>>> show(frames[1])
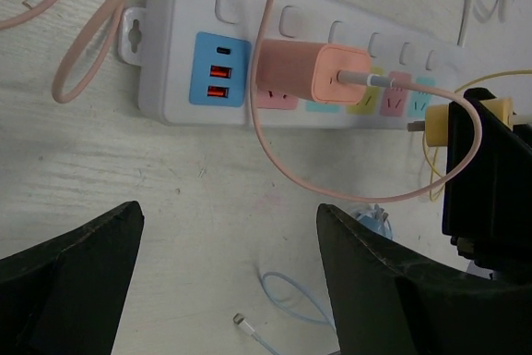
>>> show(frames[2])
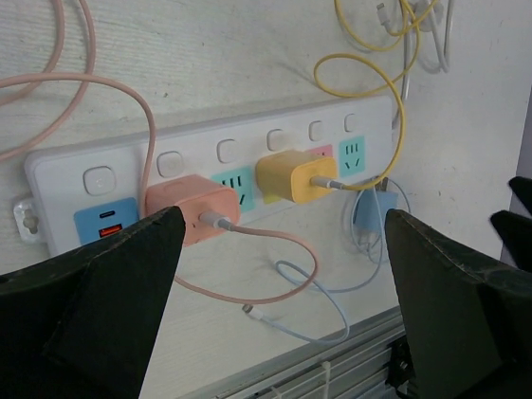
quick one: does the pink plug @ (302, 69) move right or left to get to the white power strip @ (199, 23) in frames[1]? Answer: left
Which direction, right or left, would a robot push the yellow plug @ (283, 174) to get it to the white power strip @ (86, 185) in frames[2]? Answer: left
